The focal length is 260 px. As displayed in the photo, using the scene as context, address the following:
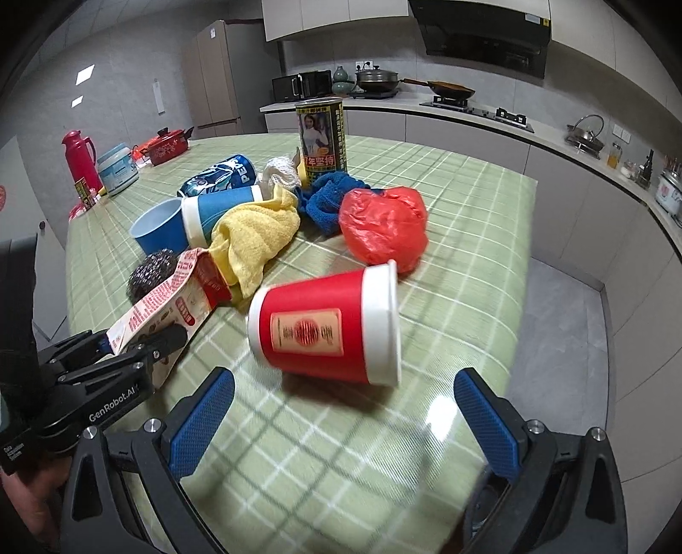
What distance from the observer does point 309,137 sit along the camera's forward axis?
0.804ft

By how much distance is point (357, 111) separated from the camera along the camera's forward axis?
1443mm

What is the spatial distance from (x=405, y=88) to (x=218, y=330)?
7.460ft

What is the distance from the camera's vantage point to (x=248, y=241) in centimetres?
19.5

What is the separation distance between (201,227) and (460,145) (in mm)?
1552

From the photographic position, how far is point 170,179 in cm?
50.8

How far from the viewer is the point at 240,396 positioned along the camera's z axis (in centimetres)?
15.7

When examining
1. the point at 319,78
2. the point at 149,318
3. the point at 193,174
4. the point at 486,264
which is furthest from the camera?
the point at 319,78

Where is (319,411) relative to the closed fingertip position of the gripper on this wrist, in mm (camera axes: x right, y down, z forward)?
(-16, 35, 19)

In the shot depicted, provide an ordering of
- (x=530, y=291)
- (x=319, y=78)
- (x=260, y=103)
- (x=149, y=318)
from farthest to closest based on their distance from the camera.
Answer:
(x=260, y=103) → (x=319, y=78) → (x=530, y=291) → (x=149, y=318)

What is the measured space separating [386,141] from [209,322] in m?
0.49

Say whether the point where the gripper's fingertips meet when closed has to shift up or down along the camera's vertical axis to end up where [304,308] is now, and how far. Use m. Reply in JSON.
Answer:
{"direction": "up", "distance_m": 0.030}

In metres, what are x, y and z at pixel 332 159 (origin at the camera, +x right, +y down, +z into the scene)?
(-0.012, -0.151, 0.265)

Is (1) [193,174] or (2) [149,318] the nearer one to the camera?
(2) [149,318]

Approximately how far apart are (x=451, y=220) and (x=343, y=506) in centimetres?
28.4

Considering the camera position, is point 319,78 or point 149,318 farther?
point 319,78

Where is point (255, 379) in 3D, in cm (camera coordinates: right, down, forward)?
(-5.9, 5.8, 16.5)

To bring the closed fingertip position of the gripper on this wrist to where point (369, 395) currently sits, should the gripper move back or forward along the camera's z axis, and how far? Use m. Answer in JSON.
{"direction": "forward", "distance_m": 0.024}

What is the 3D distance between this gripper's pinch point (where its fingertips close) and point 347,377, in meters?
0.008

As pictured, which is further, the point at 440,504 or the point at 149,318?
the point at 149,318

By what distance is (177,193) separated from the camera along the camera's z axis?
28.3cm

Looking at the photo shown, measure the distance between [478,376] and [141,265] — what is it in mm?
274

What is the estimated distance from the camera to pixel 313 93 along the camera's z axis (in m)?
1.68

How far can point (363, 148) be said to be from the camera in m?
0.46

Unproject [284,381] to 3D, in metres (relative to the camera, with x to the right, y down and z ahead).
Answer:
(-0.039, 0.057, 0.163)

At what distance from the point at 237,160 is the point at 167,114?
8.956 feet

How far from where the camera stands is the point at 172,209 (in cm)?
28.1
